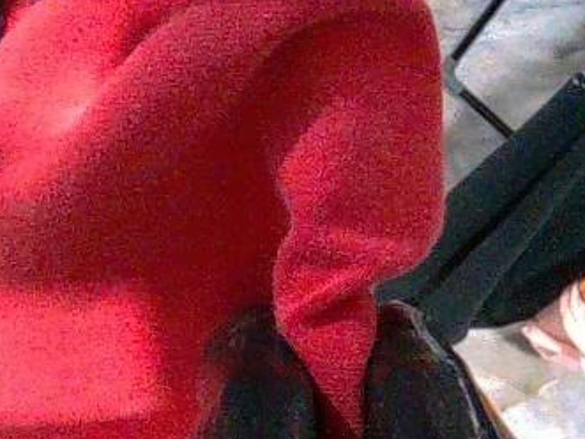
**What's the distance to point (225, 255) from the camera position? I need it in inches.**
3.8 in

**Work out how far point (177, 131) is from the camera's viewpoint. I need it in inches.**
3.5 in

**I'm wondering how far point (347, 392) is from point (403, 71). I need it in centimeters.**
3.3 cm

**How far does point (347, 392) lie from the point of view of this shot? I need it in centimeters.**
7.2 cm

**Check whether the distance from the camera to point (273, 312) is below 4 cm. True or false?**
false

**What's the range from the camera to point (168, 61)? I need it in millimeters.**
85 mm

